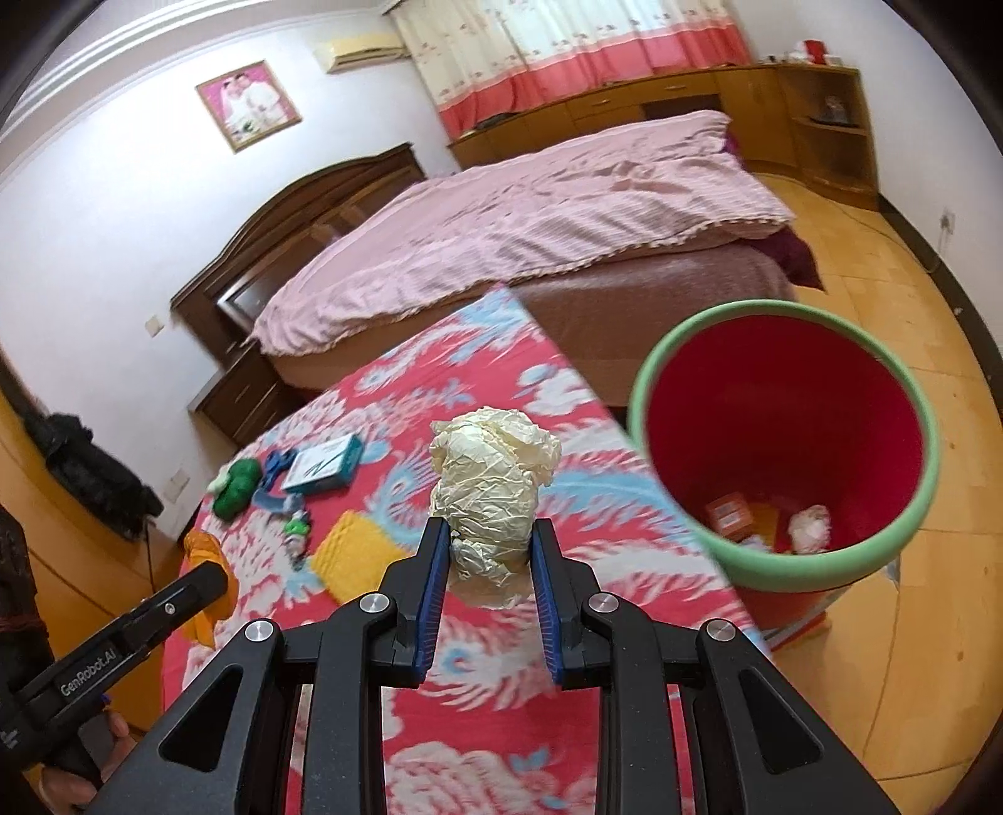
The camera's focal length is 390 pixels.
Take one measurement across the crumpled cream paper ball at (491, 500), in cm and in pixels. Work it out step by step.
Real size ≈ 6.9 cm
Opposite edges: (486, 607), (497, 408)
Size in pixels = sqrt((497 - 486)^2 + (607 - 408)^2) = 199 px
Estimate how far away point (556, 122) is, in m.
2.198
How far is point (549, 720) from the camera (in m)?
0.137
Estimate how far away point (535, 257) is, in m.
0.697
